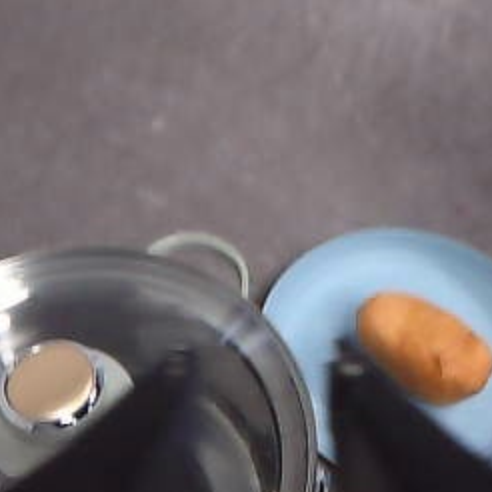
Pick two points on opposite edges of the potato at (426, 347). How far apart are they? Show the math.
Physical size ≈ 8.6 cm
Edges: (376, 297), (472, 393)
Size in the image = √((472 − 376)² + (393 − 297)²) = 136 px
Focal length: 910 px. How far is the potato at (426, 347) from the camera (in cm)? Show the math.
Distance from the camera = focal length × physical size ÷ size in the image = 910 × 8.6 ÷ 136 = 57.5 cm
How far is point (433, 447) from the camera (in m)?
0.096
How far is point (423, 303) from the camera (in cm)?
60.8
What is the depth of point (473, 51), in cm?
86.4
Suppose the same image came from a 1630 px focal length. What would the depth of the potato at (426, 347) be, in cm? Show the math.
Distance from the camera = focal length × physical size ÷ size in the image = 1630 × 8.6 ÷ 136 = 103.1 cm
